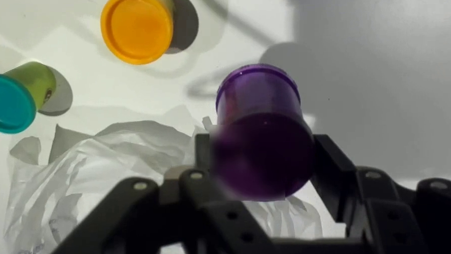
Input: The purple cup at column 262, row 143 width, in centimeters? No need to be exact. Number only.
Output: 4
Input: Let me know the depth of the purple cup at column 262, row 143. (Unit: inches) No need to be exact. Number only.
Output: 6
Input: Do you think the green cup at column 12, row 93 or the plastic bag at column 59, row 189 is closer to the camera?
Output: green cup
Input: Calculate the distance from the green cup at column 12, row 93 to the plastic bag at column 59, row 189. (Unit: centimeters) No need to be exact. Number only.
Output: 10
